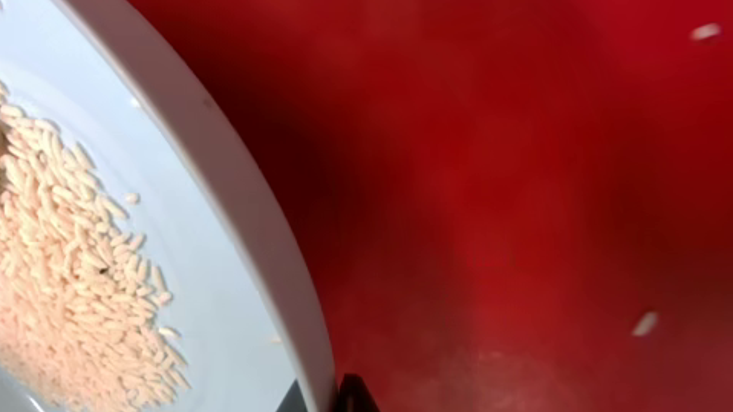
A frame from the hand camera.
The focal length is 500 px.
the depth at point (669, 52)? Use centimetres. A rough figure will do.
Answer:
9
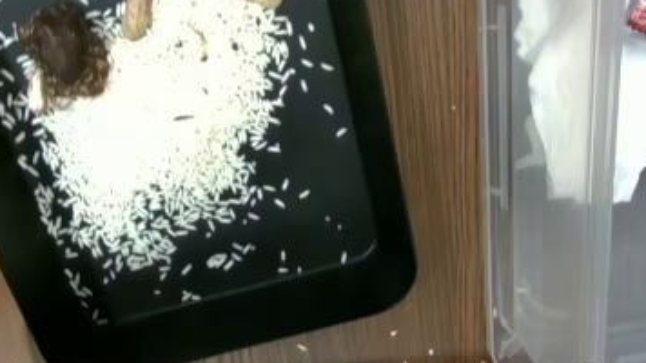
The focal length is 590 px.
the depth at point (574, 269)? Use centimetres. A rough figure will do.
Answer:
25
